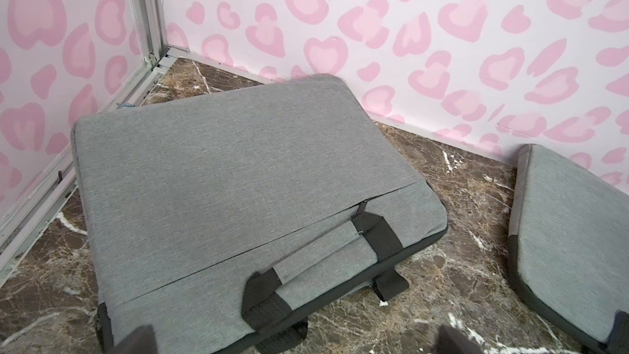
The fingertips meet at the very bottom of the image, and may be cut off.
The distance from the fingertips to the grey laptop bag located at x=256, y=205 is 0.229 metres.
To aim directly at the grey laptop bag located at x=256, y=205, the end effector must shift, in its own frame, down.
